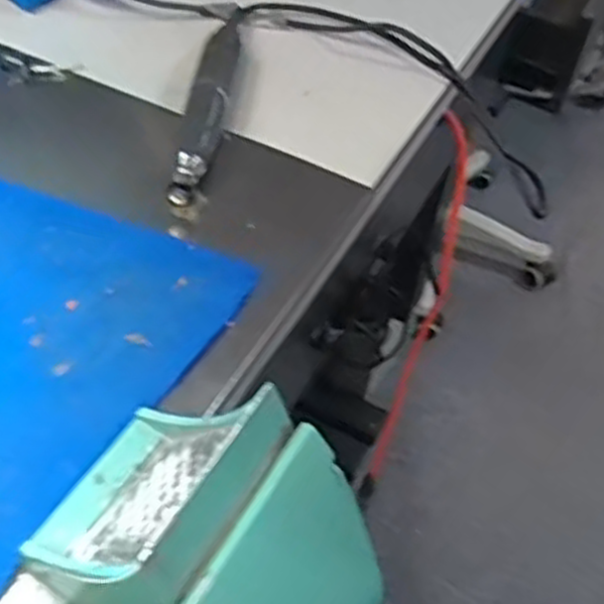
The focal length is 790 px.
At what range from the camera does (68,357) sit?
0.354 metres

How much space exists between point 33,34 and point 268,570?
1.422 ft

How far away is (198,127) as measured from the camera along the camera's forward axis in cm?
46.9

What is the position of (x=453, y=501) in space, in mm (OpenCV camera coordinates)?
(233, 307, 1275)

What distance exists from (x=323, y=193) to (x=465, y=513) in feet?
3.055

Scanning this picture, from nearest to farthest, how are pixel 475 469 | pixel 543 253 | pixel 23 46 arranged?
pixel 23 46, pixel 475 469, pixel 543 253

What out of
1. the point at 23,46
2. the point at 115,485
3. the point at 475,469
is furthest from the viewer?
the point at 475,469

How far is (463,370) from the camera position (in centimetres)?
148.1

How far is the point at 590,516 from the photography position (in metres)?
1.349

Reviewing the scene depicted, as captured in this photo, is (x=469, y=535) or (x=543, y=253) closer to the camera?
(x=469, y=535)

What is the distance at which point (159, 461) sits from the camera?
12.19 inches

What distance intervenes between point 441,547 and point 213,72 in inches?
36.30

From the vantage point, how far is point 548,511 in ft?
4.356

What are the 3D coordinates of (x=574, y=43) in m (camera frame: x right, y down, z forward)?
(0.292, -0.279, 0.857)

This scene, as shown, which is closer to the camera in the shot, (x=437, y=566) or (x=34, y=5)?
(x=34, y=5)

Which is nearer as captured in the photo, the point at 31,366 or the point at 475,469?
the point at 31,366

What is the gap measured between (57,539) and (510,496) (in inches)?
44.86

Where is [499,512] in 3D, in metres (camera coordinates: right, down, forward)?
(0.305, 0.325, 1.290)

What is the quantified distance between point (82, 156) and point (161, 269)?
12.9cm

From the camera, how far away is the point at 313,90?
0.522 meters

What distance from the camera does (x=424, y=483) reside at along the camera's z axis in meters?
1.279

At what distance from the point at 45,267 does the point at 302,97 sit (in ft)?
0.715

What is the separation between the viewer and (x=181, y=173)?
1.385 ft
